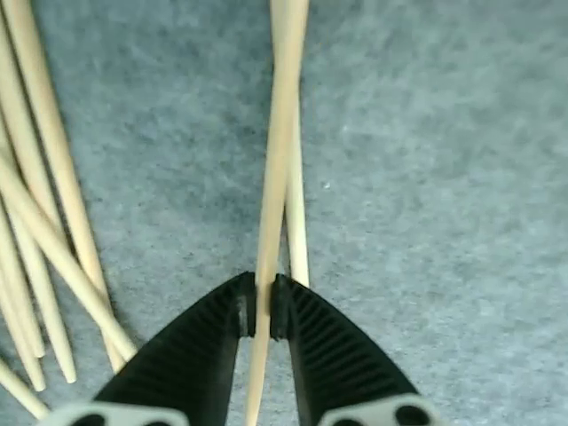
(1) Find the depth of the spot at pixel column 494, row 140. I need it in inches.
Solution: The depth is 4.9 in.
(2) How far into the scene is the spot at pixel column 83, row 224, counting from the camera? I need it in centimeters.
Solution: It's roughly 13.9 cm from the lens.
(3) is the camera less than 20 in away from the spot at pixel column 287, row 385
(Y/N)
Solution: Y
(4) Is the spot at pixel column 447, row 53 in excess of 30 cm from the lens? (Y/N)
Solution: N
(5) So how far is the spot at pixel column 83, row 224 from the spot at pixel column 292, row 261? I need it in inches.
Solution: The distance is about 2.9 in.
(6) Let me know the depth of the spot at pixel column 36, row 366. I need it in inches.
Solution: That's 6.9 in.
